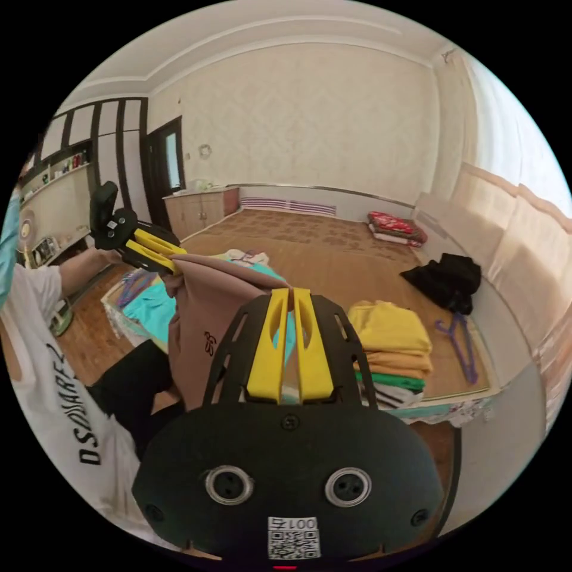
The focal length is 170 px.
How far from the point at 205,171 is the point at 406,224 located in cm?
275.8

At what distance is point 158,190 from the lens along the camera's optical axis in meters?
2.298

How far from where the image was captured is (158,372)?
416 millimetres

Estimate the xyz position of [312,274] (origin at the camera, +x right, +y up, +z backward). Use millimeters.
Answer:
(134, 90, -903)

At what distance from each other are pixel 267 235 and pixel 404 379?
4.284 feet

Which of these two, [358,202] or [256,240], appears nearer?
[256,240]

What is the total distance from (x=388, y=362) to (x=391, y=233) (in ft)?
4.611

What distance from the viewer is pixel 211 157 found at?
5.853 ft

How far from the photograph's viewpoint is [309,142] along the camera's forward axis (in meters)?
1.453

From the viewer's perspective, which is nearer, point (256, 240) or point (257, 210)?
point (256, 240)

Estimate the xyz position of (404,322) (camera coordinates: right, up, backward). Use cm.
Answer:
(35.4, -9.3, -42.9)

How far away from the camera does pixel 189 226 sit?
2093 mm

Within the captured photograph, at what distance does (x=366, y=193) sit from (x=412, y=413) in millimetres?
2068

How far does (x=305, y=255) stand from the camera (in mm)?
1075

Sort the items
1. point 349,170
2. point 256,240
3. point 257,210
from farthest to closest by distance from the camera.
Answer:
point 257,210, point 349,170, point 256,240

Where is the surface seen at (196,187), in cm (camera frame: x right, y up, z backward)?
(-137.3, 155.9, -198.6)

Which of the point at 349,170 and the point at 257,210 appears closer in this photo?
the point at 349,170

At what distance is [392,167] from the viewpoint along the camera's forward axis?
4.407 ft

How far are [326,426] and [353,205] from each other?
216.2cm

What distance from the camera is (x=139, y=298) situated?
1.976 ft

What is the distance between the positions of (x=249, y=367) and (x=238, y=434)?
0.097 feet

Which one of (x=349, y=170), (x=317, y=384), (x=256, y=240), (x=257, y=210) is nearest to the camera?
(x=317, y=384)

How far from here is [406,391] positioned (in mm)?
363
